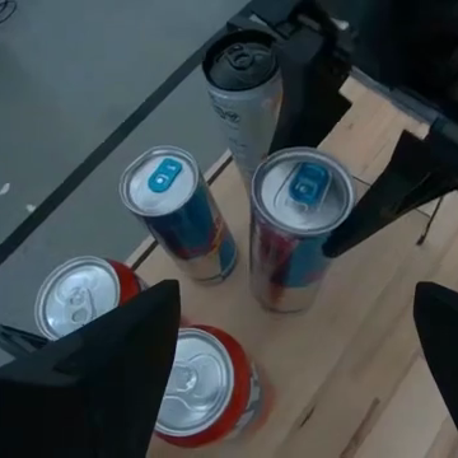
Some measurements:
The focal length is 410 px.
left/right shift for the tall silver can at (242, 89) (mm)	left: 28
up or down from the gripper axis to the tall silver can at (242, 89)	up
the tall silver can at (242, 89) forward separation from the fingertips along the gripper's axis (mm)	178
